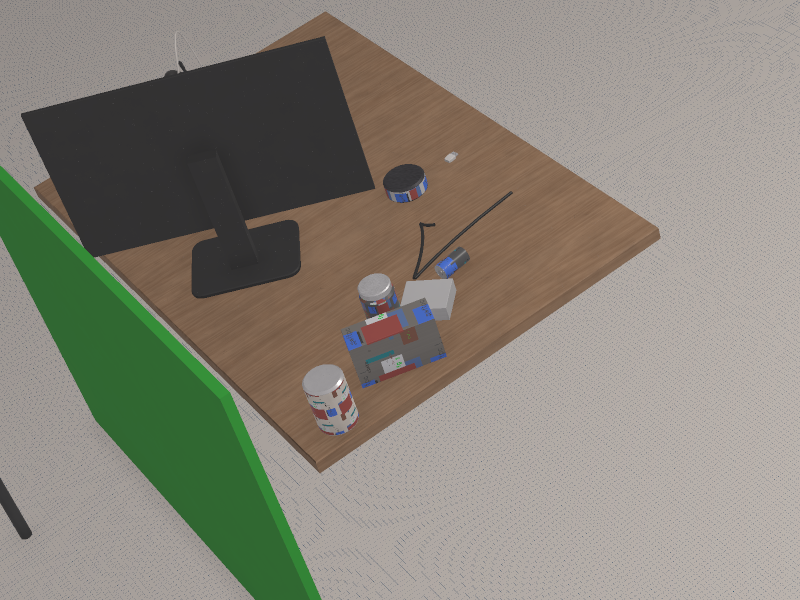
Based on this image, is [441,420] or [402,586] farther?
[441,420]

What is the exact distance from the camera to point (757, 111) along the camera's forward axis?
15.468ft

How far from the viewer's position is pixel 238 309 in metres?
3.614

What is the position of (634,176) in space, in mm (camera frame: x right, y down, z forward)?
(576, -303, 4650)

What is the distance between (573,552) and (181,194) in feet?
3.520

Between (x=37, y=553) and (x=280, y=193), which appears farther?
(x=37, y=553)

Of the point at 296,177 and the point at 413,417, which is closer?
the point at 296,177

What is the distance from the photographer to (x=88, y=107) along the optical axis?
344.8cm

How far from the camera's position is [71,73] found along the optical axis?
5645 millimetres

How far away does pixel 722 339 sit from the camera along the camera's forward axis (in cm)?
416.9

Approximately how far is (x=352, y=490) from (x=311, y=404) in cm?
88.7

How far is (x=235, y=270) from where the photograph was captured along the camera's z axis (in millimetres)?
3686

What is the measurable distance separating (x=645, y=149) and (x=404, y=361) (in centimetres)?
156.5

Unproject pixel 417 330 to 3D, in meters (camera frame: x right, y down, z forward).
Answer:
(0.031, 0.053, 3.318)

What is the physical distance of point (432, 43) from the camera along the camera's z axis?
5288mm

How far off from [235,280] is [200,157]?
274mm

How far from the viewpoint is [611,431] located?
4.051 metres
